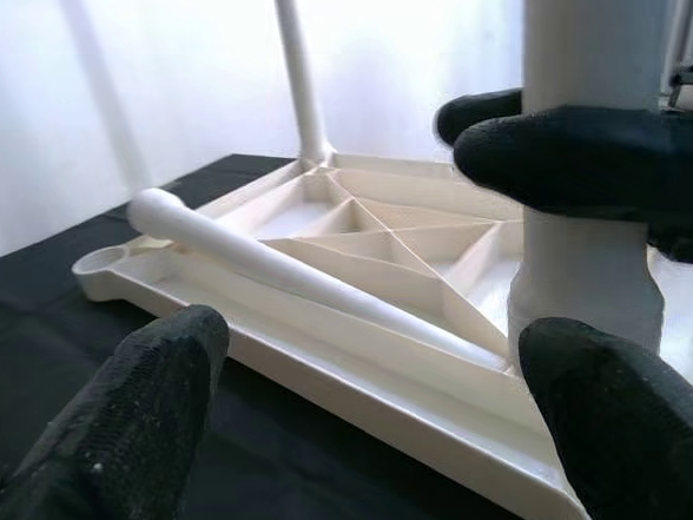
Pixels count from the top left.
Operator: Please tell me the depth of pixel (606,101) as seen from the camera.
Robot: about 11.2 cm
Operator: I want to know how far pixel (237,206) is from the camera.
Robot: about 57.2 cm
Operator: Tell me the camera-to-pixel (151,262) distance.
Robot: about 47.7 cm
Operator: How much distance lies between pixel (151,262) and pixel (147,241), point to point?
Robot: about 3.4 cm
